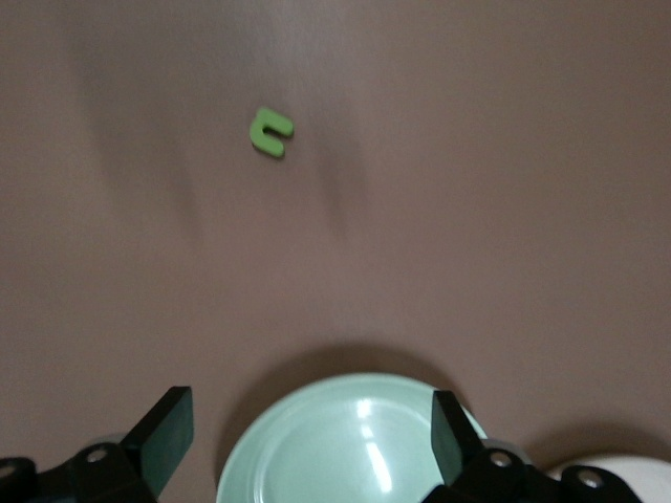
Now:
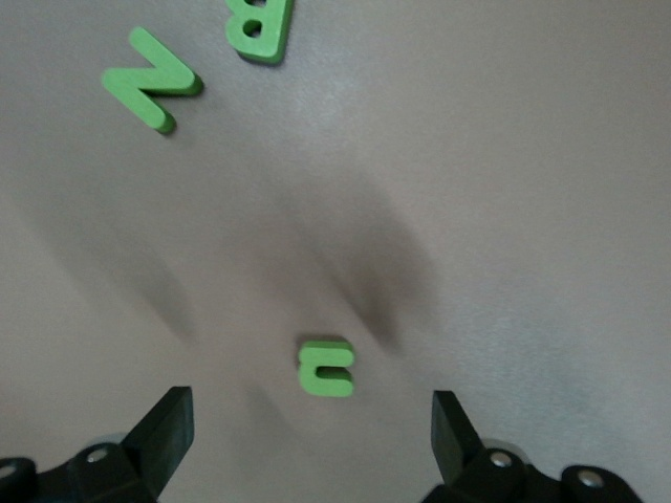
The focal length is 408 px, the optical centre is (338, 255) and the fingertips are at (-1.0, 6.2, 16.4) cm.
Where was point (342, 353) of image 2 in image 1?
[286, 122]
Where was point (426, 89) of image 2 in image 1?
out of view
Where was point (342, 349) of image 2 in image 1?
[287, 119]
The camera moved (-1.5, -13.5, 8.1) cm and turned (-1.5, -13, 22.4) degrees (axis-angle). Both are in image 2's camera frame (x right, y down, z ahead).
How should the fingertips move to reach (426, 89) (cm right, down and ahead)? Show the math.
In image 1: out of view, so can't triangulate
Depth ~ 16.6 cm
Right of the camera = (x - centre x) * depth / focal length = (426 - 338) * 16.6 / 408 = 3.6 cm
Down from the camera = (y - centre y) * depth / focal length = (89 - 255) * 16.6 / 408 = -6.8 cm
From the fingertips = (right, down, depth) - fingertips = (3.6, -6.8, 16.6) - (-1.0, 6.2, 16.4) = (4.6, -13.0, 0.2) cm
Would closing now pinch that exact spot? no
